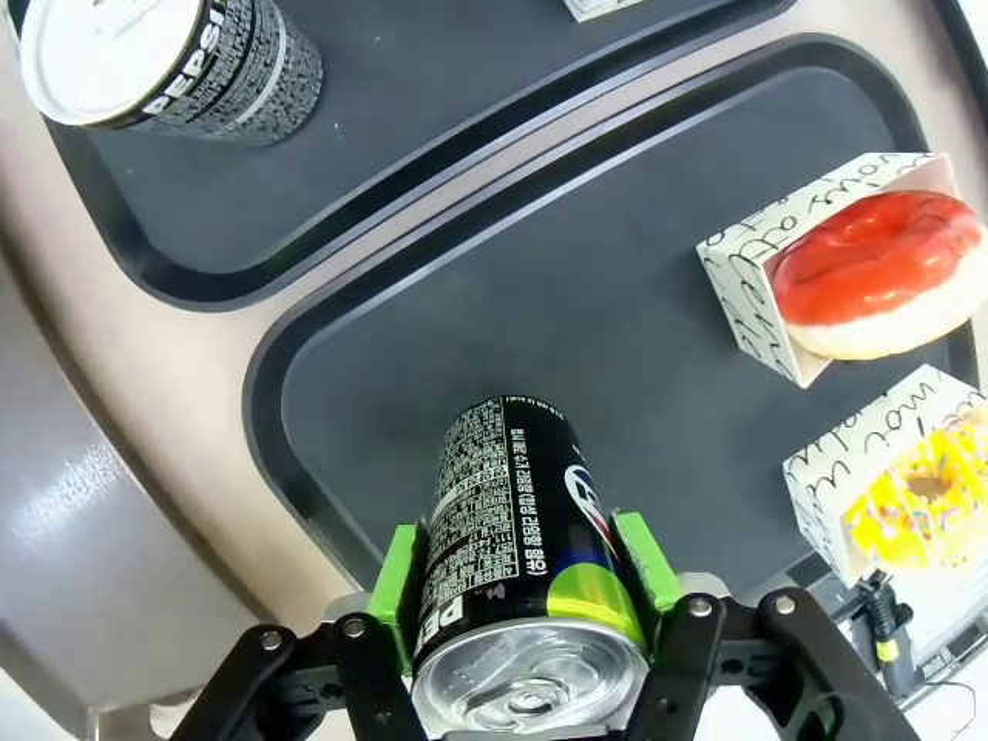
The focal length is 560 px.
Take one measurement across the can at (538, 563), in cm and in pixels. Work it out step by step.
True span ≈ 4.3 cm
Edge pixels: (426, 567), (618, 561)
Span in pixels = √((618 - 426)² + (567 - 561)²) = 192 px
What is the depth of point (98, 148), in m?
0.19
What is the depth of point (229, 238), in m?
0.21
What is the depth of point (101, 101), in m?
0.09
